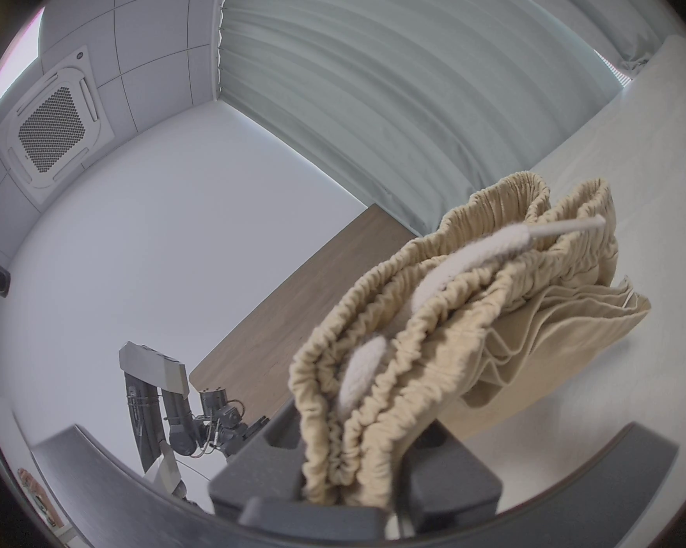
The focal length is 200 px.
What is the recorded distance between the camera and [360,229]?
49.79 inches

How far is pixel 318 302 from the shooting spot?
3.321 feet

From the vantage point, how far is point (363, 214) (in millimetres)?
1319

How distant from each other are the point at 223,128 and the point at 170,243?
45.57 inches

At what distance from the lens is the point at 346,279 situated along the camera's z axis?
1103 millimetres

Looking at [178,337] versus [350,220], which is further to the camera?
[350,220]

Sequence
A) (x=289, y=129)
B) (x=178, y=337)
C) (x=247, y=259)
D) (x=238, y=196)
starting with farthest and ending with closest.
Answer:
1. (x=289, y=129)
2. (x=238, y=196)
3. (x=247, y=259)
4. (x=178, y=337)

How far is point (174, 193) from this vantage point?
1.060 meters

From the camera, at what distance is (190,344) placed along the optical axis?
0.796 meters

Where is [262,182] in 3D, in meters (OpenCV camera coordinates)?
(-0.560, -0.626, 1.265)

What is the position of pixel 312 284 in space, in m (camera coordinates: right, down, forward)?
(-0.158, 0.053, 1.045)

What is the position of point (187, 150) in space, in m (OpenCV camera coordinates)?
(-1.237, -0.950, 1.196)

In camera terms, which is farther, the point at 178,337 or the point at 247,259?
the point at 247,259

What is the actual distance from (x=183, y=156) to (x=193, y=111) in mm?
749

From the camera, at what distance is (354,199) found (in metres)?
1.438

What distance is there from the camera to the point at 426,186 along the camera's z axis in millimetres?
1068

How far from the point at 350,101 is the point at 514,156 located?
3.076 ft

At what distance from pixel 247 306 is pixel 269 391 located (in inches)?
16.28

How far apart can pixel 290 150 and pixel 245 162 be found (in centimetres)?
38.4

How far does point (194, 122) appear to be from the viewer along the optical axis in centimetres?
131.4

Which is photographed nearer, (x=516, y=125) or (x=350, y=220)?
(x=516, y=125)

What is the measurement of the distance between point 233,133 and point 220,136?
115 mm

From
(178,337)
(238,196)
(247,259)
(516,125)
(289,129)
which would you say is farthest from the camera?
(289,129)
